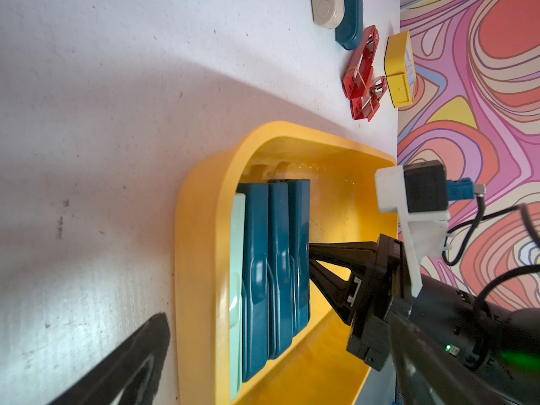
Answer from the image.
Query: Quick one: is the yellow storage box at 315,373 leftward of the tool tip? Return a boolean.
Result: false
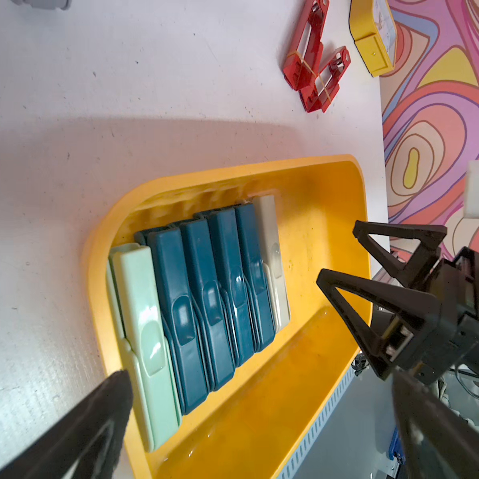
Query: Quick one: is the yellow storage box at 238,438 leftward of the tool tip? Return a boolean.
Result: true
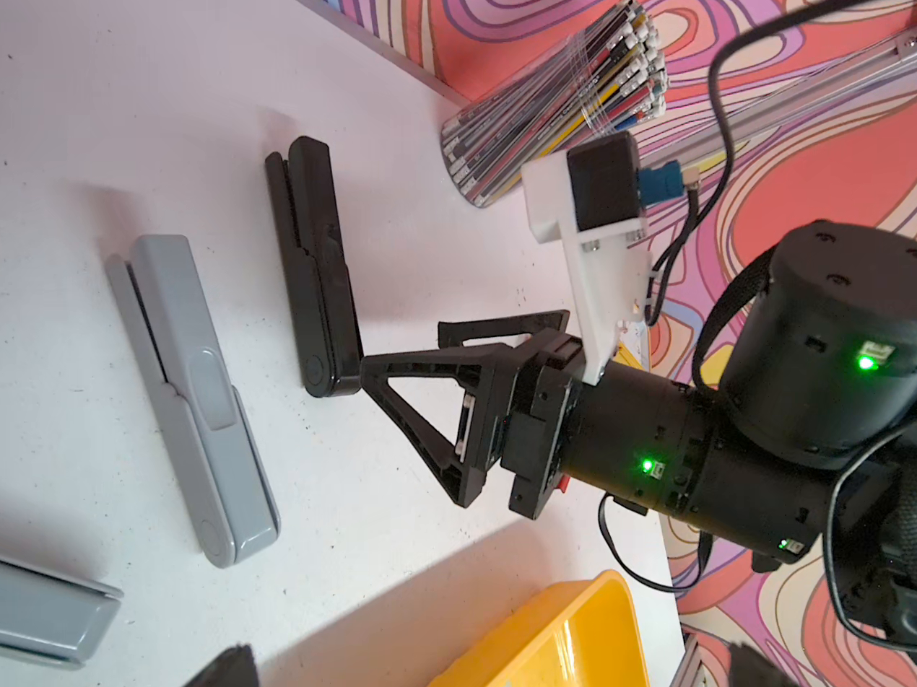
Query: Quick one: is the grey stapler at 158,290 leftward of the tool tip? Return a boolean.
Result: true
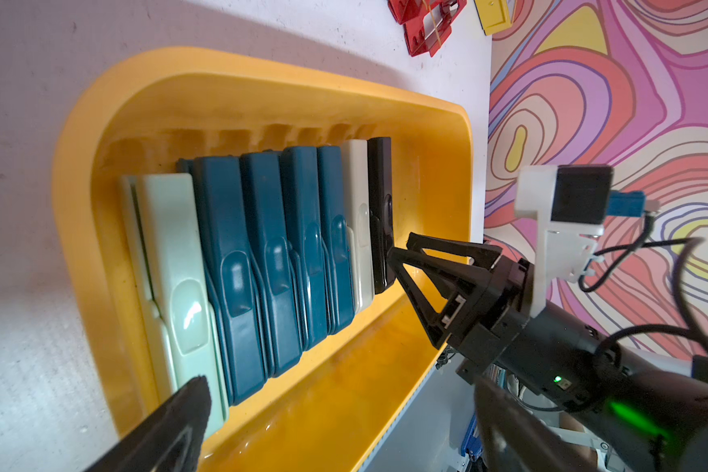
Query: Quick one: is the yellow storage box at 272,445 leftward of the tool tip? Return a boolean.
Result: true
